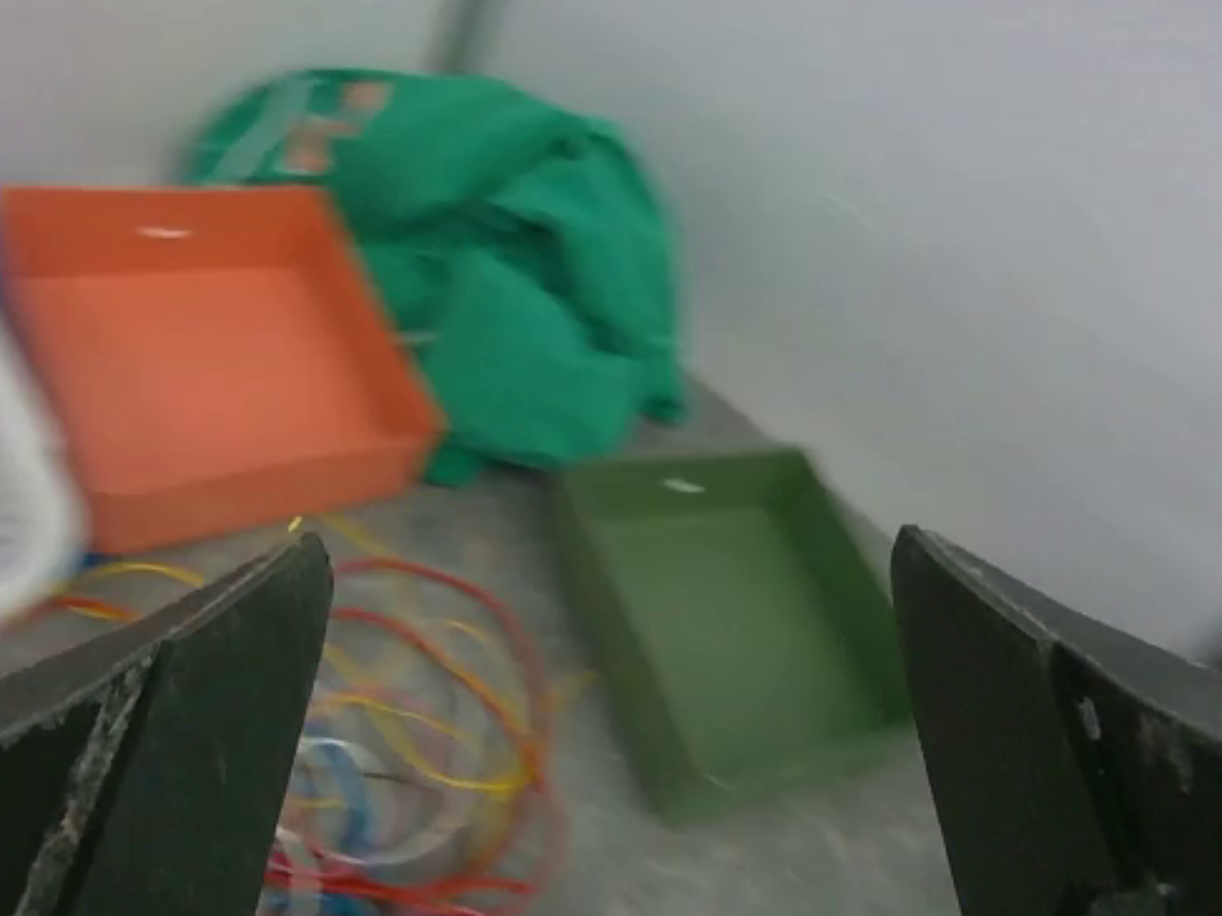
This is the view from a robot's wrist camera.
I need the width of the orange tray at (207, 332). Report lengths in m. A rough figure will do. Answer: 0.18 metres.
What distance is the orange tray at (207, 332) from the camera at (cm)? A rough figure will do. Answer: 60 centimetres.
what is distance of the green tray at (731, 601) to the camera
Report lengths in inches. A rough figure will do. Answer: 25 inches.
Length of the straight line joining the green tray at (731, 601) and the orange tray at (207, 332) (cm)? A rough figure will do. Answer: 36 centimetres.
